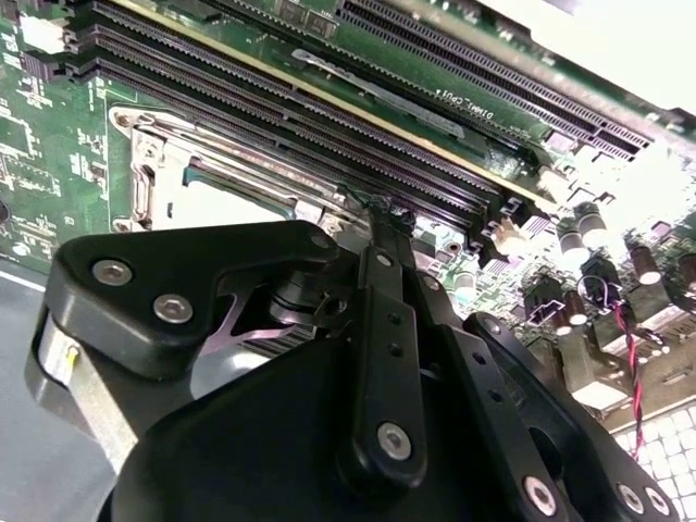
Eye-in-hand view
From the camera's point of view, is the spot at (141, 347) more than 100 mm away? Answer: no
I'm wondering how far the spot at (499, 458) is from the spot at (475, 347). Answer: 31 mm
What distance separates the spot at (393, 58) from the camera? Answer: 118 mm
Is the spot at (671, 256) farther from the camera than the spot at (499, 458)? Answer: yes
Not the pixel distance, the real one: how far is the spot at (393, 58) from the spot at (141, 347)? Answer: 97 mm
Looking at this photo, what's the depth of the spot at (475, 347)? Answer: 95 mm
